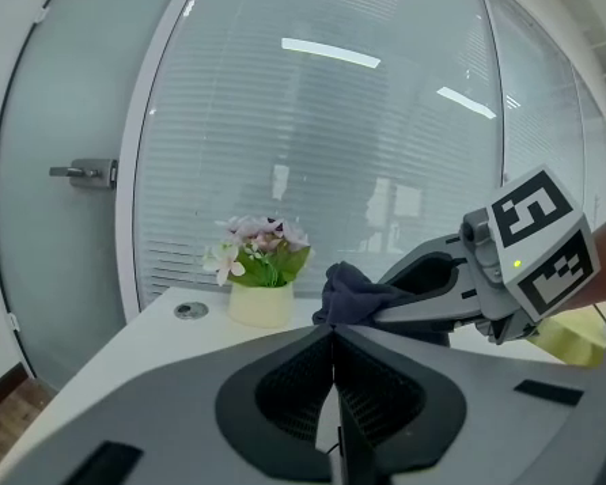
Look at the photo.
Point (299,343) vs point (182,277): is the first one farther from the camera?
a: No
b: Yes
a: No
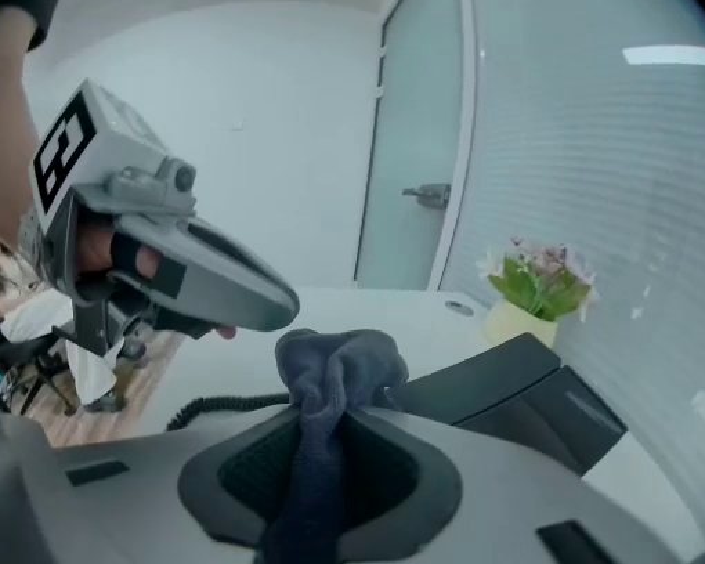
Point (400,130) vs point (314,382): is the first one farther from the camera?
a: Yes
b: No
a: Yes
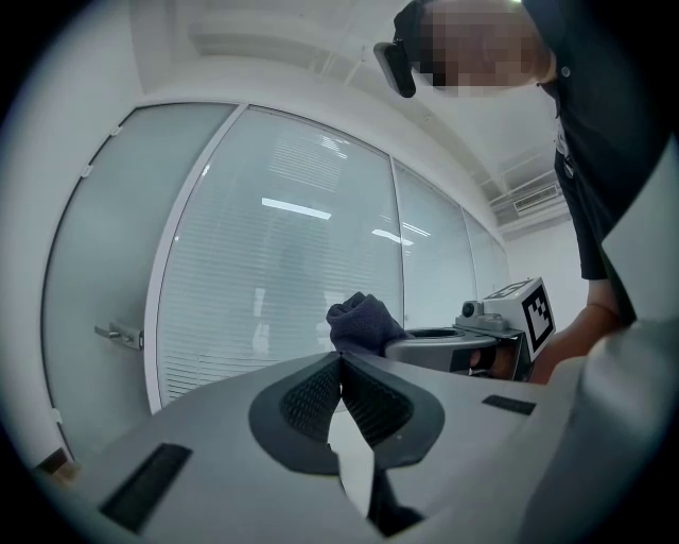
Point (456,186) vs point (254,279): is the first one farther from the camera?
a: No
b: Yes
b: Yes
